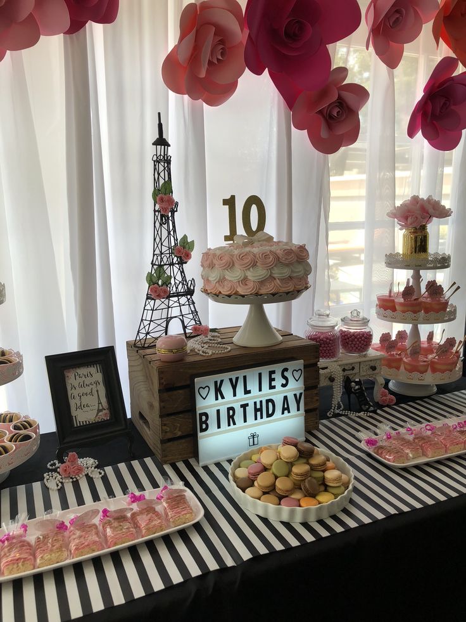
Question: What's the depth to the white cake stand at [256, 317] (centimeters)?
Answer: around 197.3 cm

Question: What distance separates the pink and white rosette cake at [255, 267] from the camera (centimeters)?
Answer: around 183.6 cm

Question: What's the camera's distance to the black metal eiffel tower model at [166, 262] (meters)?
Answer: around 2.061 m

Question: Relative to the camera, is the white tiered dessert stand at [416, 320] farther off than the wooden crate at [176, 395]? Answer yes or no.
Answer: yes

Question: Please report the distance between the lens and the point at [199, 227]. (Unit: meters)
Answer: around 2.280 m

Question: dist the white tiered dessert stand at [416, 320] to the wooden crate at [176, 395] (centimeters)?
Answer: around 77.9 cm

